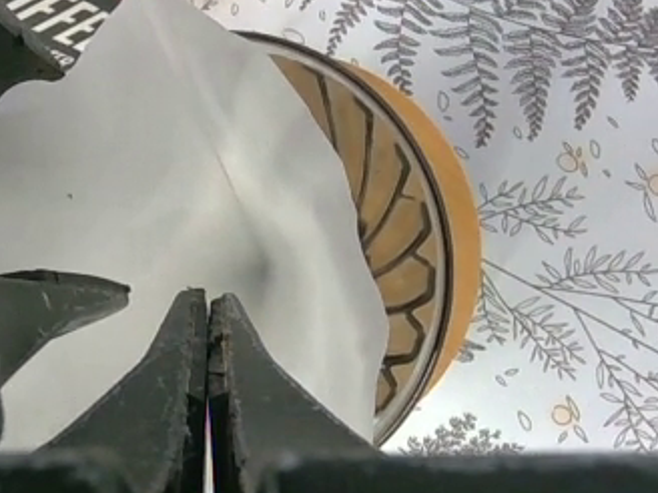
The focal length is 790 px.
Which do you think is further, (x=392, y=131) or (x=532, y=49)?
(x=532, y=49)

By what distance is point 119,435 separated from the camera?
8.0 centimetres

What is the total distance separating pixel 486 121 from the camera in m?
0.328

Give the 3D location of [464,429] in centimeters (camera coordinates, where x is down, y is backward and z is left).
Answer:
(7.5, -33.5, -5.4)

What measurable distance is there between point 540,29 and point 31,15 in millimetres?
201

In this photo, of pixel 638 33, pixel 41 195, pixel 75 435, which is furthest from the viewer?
pixel 638 33

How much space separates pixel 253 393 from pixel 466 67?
10.19 inches

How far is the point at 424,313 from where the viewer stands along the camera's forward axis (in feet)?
0.584

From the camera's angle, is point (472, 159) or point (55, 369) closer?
point (55, 369)

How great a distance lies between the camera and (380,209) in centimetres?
17.8

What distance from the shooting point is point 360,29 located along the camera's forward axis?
1.097 ft

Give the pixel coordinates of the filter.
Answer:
(161, 181)

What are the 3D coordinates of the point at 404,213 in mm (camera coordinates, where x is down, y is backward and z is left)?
(-7, -176, -16)

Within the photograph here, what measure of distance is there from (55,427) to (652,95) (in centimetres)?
25.1

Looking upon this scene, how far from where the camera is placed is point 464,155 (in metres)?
0.329

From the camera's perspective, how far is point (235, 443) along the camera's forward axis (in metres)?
0.078

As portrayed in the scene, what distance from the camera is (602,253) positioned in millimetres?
322

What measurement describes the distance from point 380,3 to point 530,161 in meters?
0.090
